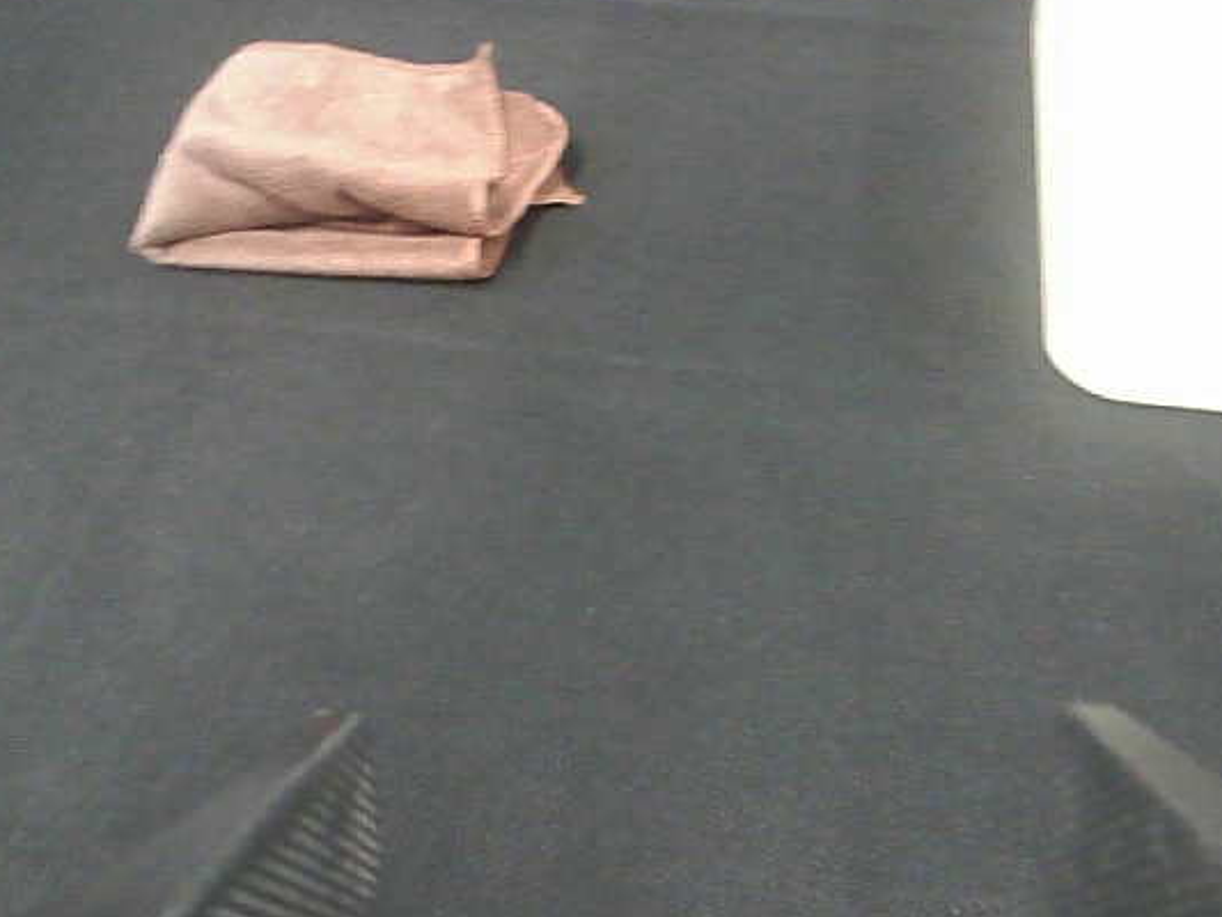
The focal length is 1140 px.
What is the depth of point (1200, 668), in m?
0.404
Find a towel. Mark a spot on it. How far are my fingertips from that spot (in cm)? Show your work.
Where the fingertips would meet: at (708, 792), depth ≈ 12.0 cm
Towel: at (317, 157), depth ≈ 51.9 cm
Forward = object depth - fingertip depth = 51.9 - 12.0 = 39.9 cm
Right of the fingertips ≈ -17.5 cm
Down from the fingertips ≈ -18.3 cm
Straight-line distance = √(forward² + right² + down²) = √(39.9² + (-17.5)² + (-18.3)²) = 47.3 cm
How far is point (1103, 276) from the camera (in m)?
0.517
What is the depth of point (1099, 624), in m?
0.415
